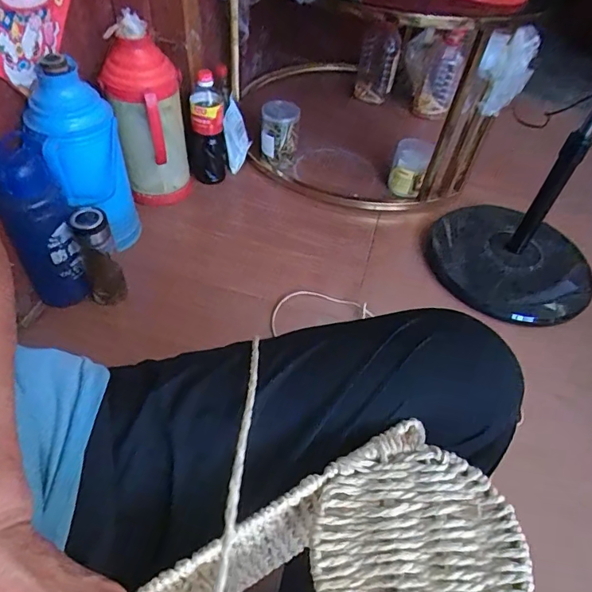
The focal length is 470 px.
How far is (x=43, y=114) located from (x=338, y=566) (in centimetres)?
82.0

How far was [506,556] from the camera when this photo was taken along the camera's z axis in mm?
247

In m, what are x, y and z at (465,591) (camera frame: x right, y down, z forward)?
(0.086, 0.151, 0.238)

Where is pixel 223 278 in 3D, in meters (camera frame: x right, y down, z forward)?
(-0.157, -0.039, 1.009)

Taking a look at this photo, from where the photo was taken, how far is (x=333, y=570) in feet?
0.819

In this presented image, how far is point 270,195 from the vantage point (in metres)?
1.159

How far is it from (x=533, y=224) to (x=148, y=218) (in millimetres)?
878

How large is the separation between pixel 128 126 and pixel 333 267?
0.526m

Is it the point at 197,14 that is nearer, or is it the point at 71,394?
the point at 71,394

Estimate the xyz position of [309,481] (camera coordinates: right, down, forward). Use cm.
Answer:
(0.8, 11.0, 27.8)

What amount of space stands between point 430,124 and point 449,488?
1.505 meters

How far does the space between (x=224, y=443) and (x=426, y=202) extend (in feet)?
3.409

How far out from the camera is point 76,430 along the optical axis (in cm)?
30.1

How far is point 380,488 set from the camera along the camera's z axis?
0.902 ft

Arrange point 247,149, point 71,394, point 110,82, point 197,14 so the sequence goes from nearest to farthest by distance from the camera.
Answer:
1. point 71,394
2. point 110,82
3. point 197,14
4. point 247,149

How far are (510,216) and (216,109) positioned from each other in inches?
28.87

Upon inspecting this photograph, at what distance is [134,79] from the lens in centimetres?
89.1

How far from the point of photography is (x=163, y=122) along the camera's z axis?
95.3cm

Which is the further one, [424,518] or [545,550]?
[545,550]

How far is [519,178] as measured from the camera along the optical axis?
1196mm

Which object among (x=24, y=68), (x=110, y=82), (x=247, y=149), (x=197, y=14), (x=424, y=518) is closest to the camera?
(x=424, y=518)

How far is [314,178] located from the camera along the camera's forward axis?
4.135 ft

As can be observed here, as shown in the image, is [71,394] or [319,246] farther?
[319,246]
